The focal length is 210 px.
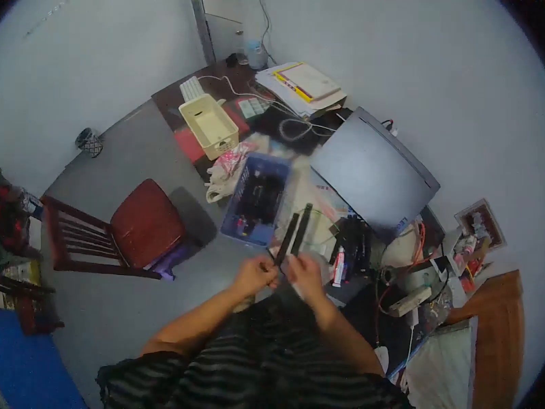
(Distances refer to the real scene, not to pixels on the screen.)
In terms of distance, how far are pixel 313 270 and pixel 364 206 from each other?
0.920 feet

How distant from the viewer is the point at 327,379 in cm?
19.9

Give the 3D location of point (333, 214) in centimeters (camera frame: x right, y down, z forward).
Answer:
(18.4, 3.0, 61.9)

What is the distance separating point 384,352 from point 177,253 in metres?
1.230

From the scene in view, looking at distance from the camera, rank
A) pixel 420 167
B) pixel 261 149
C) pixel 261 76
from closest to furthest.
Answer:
pixel 420 167 < pixel 261 149 < pixel 261 76

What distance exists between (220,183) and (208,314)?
0.391m

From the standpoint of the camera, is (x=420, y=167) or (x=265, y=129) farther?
(x=265, y=129)

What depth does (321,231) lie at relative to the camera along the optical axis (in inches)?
23.78

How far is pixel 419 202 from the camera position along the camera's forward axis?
51.6cm

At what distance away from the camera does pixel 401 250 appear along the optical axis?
22.38 inches

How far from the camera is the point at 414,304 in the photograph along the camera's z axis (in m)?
0.473

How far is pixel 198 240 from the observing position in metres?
1.460

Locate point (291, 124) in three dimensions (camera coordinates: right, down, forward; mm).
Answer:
(72, -290, 725)

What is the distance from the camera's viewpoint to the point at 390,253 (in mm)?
560

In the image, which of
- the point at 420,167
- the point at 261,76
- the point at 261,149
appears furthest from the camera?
the point at 261,76

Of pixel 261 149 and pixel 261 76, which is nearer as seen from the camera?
pixel 261 149

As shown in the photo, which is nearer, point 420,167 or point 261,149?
point 420,167

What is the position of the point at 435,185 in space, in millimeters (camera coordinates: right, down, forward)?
(499, -65, 496)

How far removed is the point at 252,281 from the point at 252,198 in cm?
27.5

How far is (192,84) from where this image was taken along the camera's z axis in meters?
0.902

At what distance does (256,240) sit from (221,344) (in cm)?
32.9

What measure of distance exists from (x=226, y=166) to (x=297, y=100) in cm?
37.0

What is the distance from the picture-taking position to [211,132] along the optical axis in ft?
2.365
